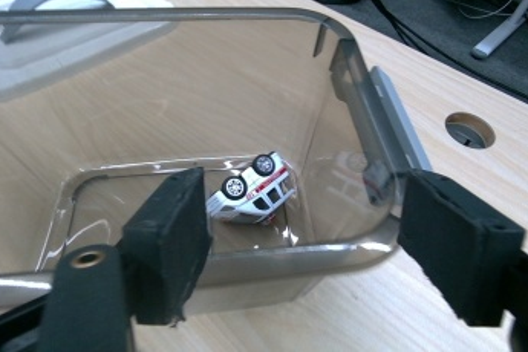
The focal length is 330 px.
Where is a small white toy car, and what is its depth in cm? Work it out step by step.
Position in the image: (254, 193)
Endpoints: (220, 219), (287, 170)
Span in pixels = sqrt((287 - 220)^2 + (219 - 170)^2) = 83 px
True span ≈ 5.9 cm
Distance = focal length * true span / span in pixels = 330 * 5.9 / 83 = 23.5 cm
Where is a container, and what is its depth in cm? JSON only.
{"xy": [241, 83], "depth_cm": 24.2}
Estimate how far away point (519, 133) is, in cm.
33.6
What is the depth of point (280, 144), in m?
0.288
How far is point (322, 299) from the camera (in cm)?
23.2
